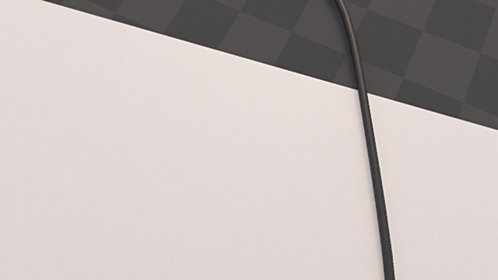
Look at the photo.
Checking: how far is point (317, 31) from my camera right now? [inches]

9.3

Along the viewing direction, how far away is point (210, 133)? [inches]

8.4

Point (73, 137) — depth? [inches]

8.5

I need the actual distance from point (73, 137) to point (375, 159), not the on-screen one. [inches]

7.0

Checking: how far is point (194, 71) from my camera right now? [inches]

8.9

